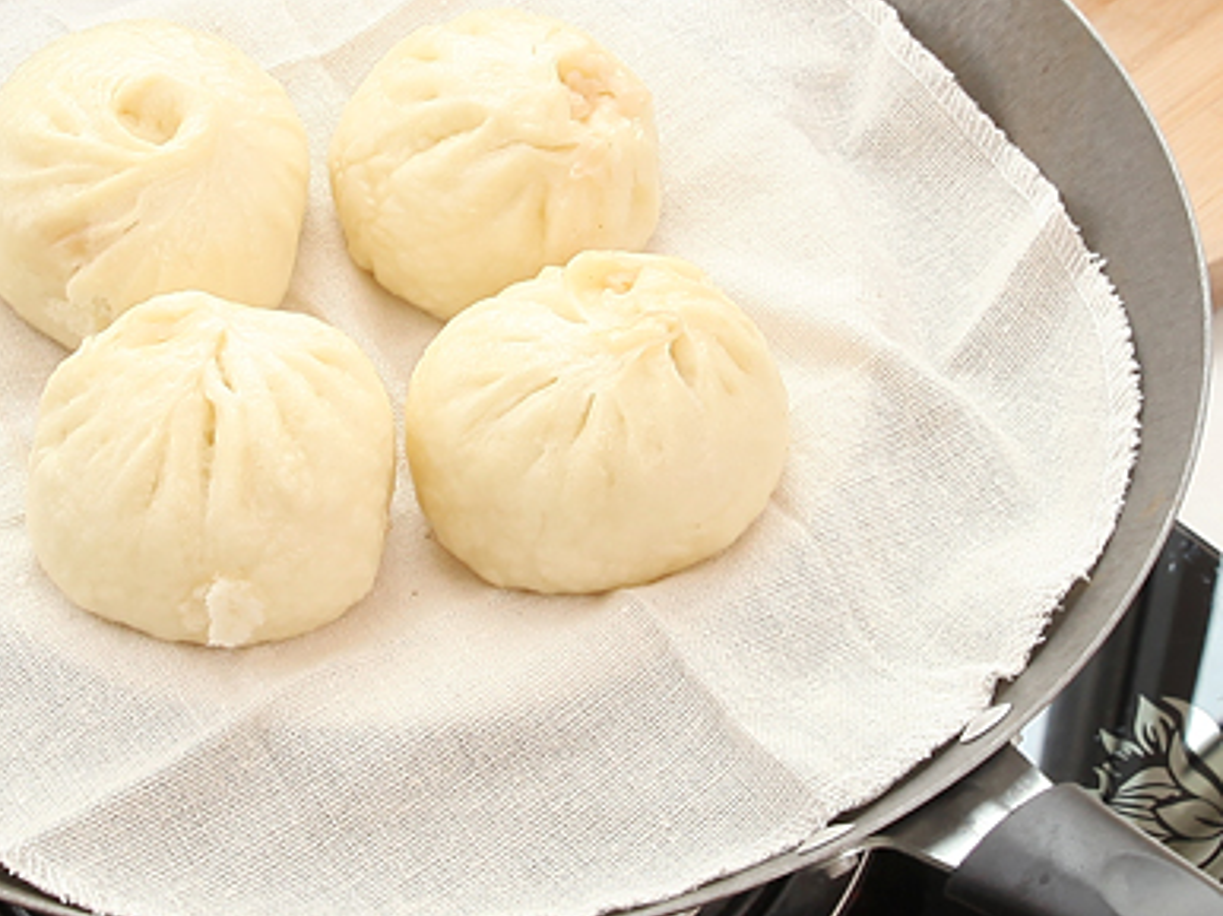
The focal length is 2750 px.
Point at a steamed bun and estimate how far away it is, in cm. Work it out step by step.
Pixel: (597, 426)
Edge pixels: (413, 477), (777, 375)
Size in pixels = sqrt((777 - 413)^2 + (477 - 375)^2) = 378 px
Actual size ≈ 7.3 cm
Distance from the camera = focal length * actual size / size in pixels = 2750 * 7.3 / 378 = 53.1 cm
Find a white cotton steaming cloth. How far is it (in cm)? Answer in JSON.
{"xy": [445, 660], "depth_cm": 52.7}
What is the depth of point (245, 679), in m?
0.525
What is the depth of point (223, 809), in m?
0.506
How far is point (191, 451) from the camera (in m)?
0.522
